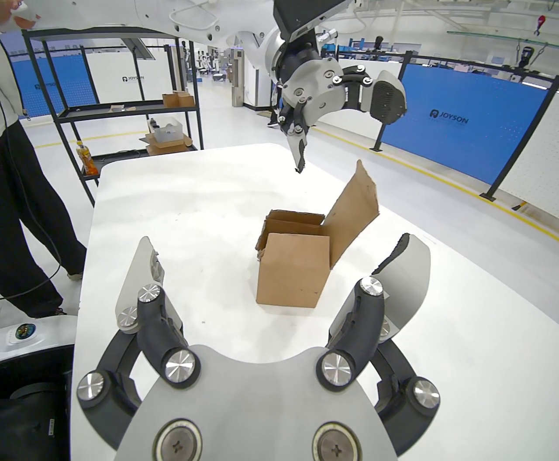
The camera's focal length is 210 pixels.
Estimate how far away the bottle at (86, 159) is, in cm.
118.6
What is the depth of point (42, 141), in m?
2.464
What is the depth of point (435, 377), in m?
0.214
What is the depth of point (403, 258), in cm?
7.8
